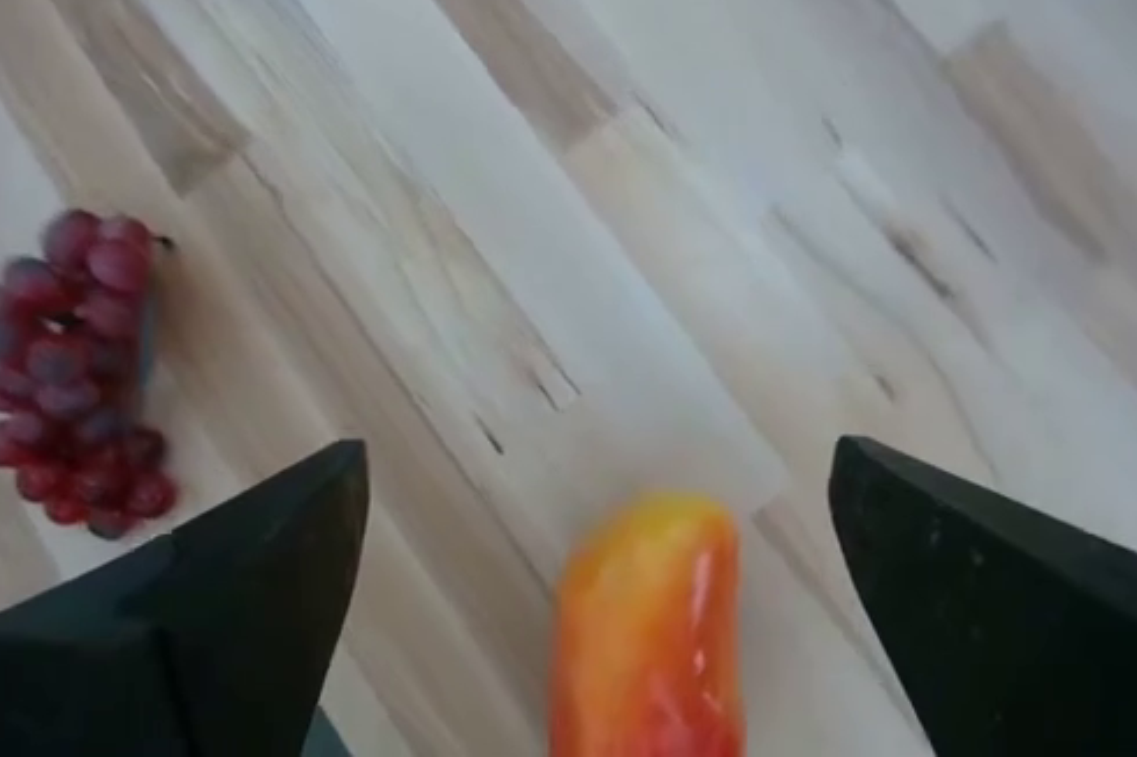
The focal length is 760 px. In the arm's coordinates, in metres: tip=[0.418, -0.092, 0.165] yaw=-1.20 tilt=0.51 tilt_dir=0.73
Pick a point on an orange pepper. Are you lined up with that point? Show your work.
Orange pepper: pixel (646, 690)
Where the gripper would land: (650, 450)
Error right in the picture ~ 0.000 m
Error up in the picture ~ -0.070 m
Picture right, in the arm's axes = (cos(yaw), sin(yaw)) = (cos(-1.20), sin(-1.20)) = (0.362, -0.932)
Picture up, in the arm's axes = (-sin(yaw), cos(yaw)) = (0.932, 0.362)
Move = error right * picture right + error up * picture up = 0.000 * (0.362, -0.932) + (-0.070) * (0.932, 0.362) = (-0.065, -0.025) m
Goal = tip + move = (0.418, -0.092) + (-0.065, -0.025) = (0.353, -0.117) m
Length of the move = sqrt((-0.065)**2 + (-0.025)**2) = 0.070 m
Lined up (within 0.02 m)? 0.070 >= 0.02, so no
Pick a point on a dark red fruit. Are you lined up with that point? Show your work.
Dark red fruit: pixel (68, 238)
Where the gripper would land: (650, 450)
Error right in the picture ~ -0.204 m
Error up in the picture ~ 0.074 m
Picture right, in the arm's axes = (cos(yaw), sin(yaw)) = (cos(-1.20), sin(-1.20)) = (0.362, -0.932)
Picture up, in the arm's axes = (-sin(yaw), cos(yaw)) = (0.932, 0.362)
Move = error right * picture right + error up * picture up = -0.204 * (0.362, -0.932) + 0.074 * (0.932, 0.362) = (-0.005, 0.217) m
Goal = tip + move = (0.418, -0.092) + (-0.005, 0.217) = (0.413, 0.125) m
Length of the move = sqrt((-0.005)**2 + 0.217**2) = 0.217 m
Lined up (within 0.02 m)? 0.217 >= 0.02, so no
